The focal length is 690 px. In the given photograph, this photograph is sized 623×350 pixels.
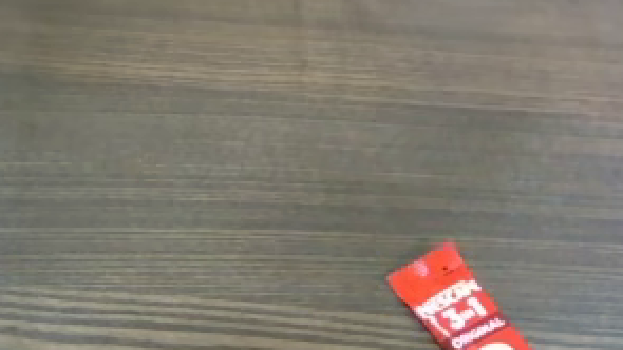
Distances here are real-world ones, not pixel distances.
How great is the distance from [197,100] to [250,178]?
53 millimetres

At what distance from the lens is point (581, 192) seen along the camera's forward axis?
1.185 feet

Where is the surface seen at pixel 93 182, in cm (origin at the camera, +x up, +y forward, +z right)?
(-0.3, 29.9, -9.8)

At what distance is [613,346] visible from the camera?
31.2 centimetres

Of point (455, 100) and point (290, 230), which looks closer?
point (290, 230)

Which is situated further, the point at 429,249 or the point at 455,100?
the point at 455,100

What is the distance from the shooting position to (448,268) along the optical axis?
0.307 m

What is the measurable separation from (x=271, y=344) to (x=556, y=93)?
220 mm

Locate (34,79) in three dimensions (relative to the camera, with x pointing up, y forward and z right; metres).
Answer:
(0.049, 0.326, -0.137)

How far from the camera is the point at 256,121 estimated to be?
34.2cm

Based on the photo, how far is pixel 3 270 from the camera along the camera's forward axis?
0.863 feet

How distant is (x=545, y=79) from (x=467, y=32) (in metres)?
0.049

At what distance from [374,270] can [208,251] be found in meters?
0.073

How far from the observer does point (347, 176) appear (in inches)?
13.13

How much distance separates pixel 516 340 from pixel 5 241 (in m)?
0.214

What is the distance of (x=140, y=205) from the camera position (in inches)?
11.69

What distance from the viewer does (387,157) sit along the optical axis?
0.346 m

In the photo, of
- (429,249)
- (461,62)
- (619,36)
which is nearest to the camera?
(429,249)

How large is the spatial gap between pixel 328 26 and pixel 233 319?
18.8cm

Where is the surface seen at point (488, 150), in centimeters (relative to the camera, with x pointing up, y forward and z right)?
(1.1, 36.4, 8.5)

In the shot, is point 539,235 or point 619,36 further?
point 619,36

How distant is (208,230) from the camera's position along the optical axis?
298 millimetres

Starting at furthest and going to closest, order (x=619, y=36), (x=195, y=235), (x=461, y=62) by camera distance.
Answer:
(x=619, y=36)
(x=461, y=62)
(x=195, y=235)
